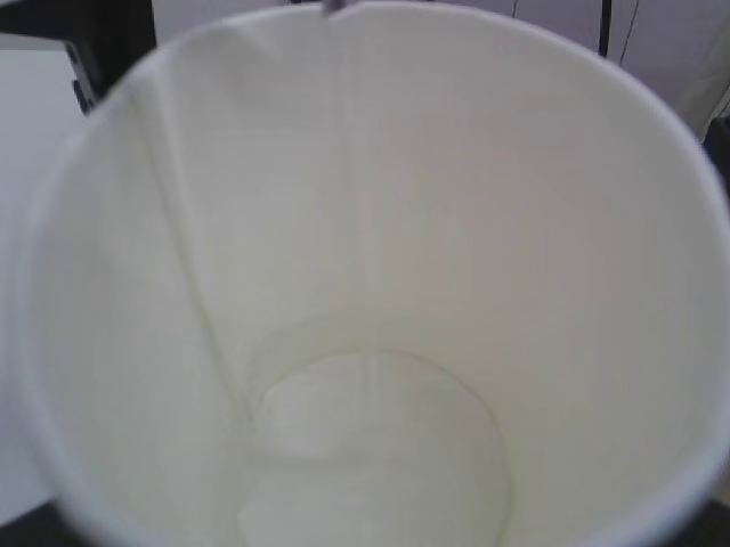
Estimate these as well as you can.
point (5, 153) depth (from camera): 0.38 metres
